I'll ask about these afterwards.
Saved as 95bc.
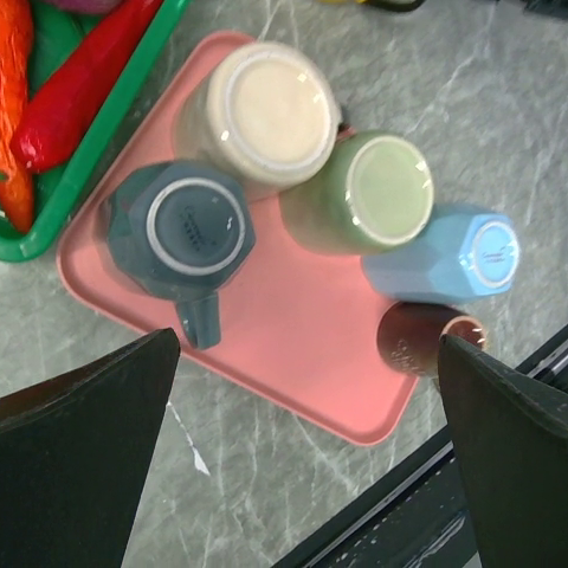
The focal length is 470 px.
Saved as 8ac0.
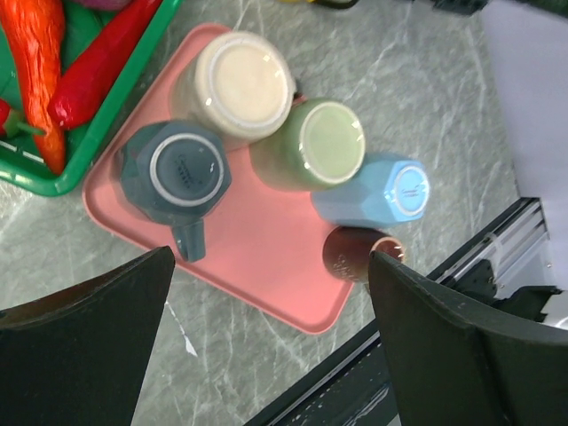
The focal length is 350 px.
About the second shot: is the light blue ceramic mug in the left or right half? Right
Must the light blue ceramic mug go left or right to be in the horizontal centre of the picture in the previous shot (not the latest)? Left
